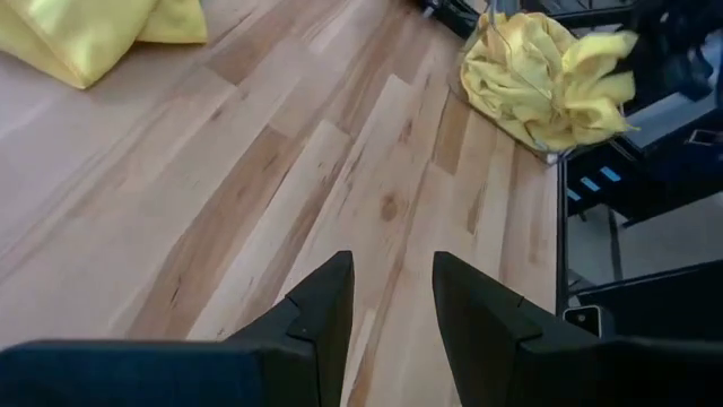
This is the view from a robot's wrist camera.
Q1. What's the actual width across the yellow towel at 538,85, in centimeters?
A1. About 22.6 centimeters

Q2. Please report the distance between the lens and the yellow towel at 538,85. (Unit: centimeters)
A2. About 49.0 centimeters

